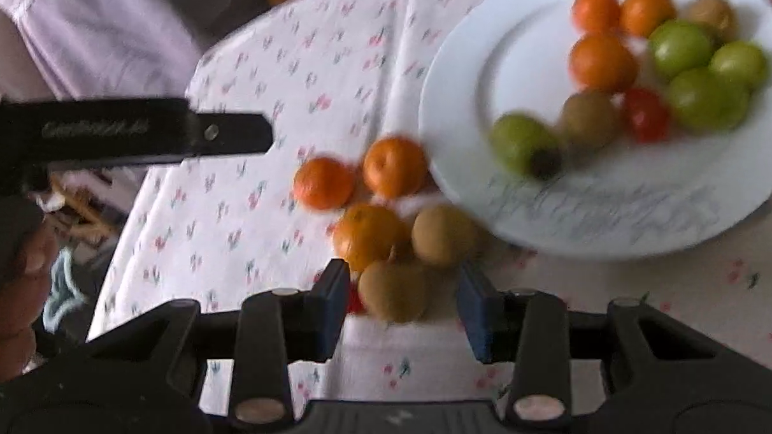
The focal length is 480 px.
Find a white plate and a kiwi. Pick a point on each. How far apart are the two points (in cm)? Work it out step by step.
White plate: pixel (636, 201), depth: about 17.3 cm
Kiwi: pixel (392, 290), depth: about 18.5 cm
Offset in the image plane: about 10.4 cm
Depth offset = 18.5 - 17.3 = 1.2 cm
Distance = sqrt(offset in the image plane^2 + depth offset^2) = sqrt(10.4^2 + 1.2^2) = 10.5 cm
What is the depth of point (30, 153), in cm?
11.1
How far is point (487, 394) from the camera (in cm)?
16.1
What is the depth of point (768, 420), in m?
0.04
